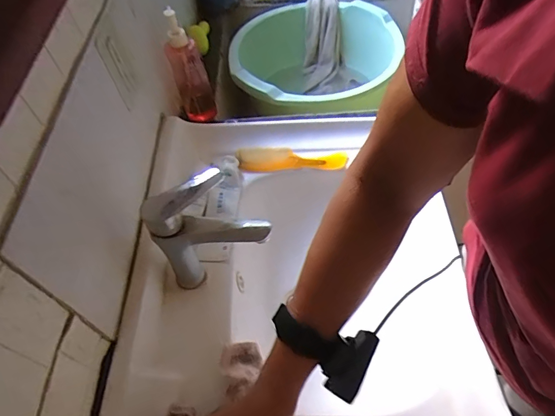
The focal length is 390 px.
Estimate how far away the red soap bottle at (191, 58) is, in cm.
70.9
